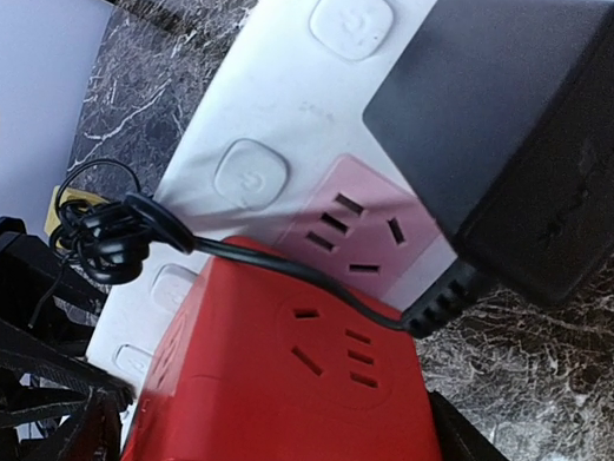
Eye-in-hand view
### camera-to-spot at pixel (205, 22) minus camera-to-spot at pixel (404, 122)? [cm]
30.0 cm, approximately.

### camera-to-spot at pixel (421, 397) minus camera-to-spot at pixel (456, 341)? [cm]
-9.7 cm, approximately.

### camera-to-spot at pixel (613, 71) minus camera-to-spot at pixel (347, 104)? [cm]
-5.0 cm, approximately.

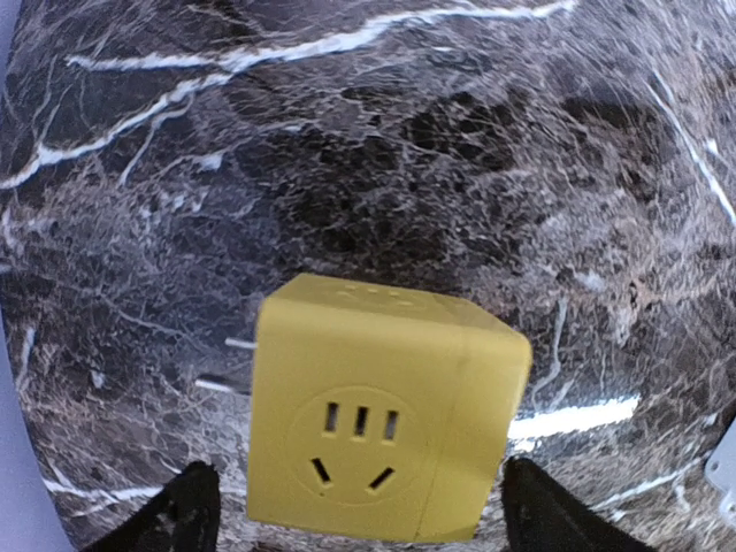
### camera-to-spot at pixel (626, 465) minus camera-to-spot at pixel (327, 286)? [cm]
3.3 cm, approximately.

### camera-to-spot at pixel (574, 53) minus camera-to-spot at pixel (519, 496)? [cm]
3.9 cm, approximately.

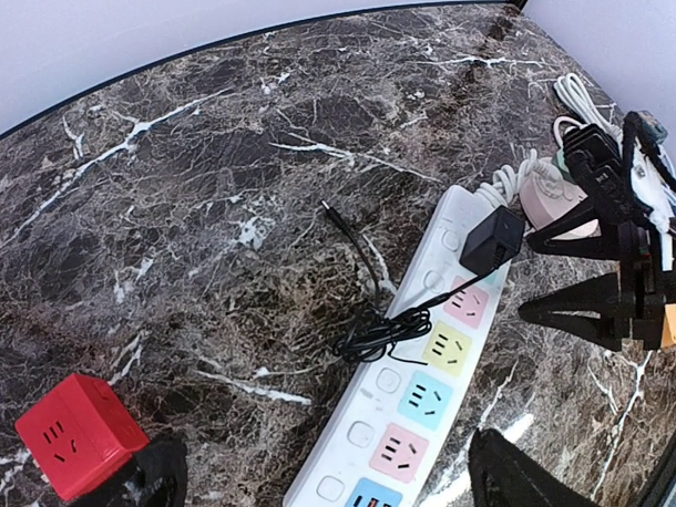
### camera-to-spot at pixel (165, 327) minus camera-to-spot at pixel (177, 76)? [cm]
-9.8 cm, approximately.

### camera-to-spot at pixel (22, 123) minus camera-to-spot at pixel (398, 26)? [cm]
-16.6 cm, approximately.

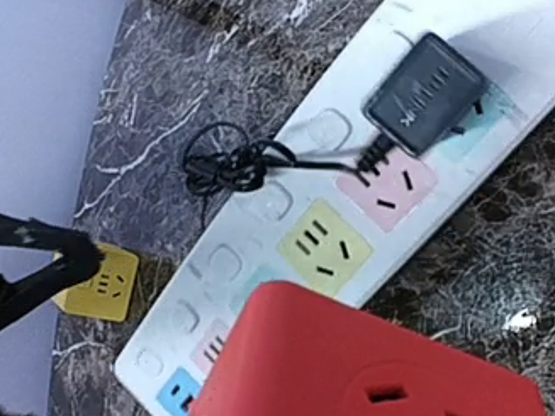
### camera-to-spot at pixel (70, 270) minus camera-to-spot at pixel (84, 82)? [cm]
-53.4 cm, approximately.

